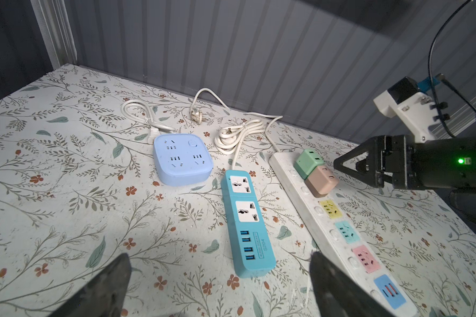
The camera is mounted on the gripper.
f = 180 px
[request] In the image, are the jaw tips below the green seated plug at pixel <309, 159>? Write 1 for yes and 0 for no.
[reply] 1.
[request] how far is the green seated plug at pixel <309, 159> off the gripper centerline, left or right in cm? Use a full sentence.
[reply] The lateral move that lines the hand up with the green seated plug at pixel <309, 159> is 18.0 cm to the right.
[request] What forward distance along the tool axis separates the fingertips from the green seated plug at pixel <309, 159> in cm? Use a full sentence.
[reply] The forward distance from the fingertips along the gripper's pointing direction to the green seated plug at pixel <309, 159> is 25.4 cm.
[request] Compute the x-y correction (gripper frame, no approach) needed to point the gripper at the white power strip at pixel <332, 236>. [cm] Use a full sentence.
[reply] In the tool frame, pointing the fingers straight at the white power strip at pixel <332, 236> calls for a shift of 18.7 cm to the right and 14.9 cm down.
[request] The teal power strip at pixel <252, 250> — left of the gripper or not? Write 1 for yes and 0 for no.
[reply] 0
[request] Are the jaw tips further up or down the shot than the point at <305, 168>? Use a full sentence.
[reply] The jaw tips are further down in the shot.
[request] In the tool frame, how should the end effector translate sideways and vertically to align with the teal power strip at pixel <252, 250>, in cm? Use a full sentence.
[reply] In the gripper's own frame, pointing the fingers straight at the teal power strip at pixel <252, 250> calls for a shift of 4.6 cm to the right and 12.5 cm down.
